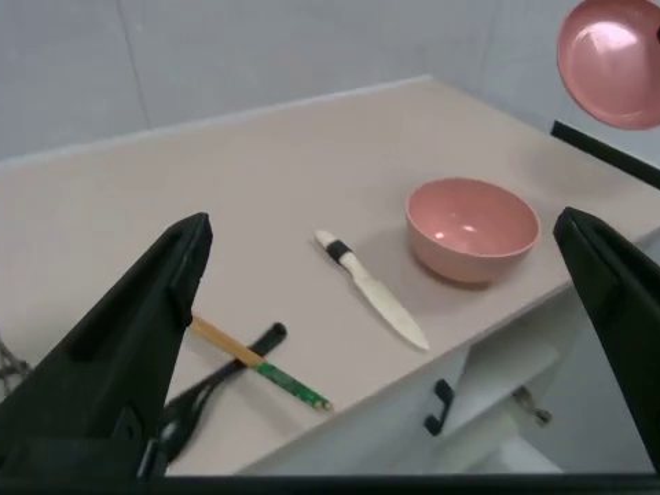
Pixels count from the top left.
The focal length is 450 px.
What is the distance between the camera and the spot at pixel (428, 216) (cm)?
53.0
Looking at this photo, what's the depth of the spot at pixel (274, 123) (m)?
0.832
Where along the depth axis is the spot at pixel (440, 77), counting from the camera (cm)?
105.9
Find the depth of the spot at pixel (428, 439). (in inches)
22.9
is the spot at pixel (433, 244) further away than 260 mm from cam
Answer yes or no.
Yes.
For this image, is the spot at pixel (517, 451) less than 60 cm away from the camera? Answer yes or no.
No.
